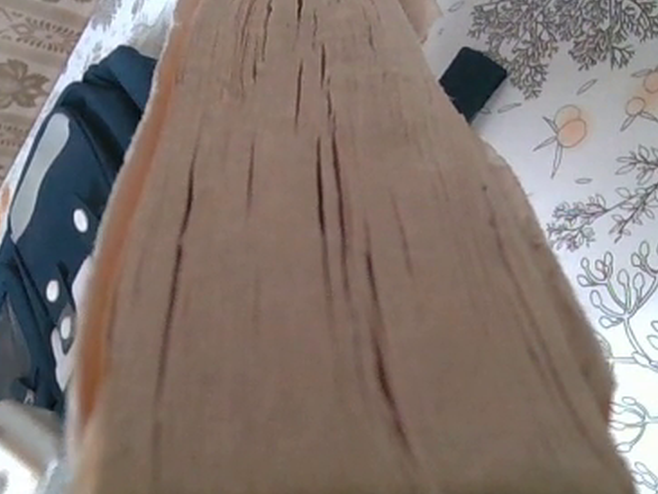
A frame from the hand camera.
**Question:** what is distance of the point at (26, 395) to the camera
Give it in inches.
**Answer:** It's about 18.2 inches away.

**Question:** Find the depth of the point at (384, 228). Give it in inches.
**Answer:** Depth: 2.5 inches.

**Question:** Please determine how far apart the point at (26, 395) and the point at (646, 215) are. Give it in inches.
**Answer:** The distance is about 15.7 inches.

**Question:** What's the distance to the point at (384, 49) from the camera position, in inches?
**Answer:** I'd estimate 3.5 inches.

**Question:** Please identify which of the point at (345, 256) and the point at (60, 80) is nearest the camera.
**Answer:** The point at (345, 256) is nearer the lens.

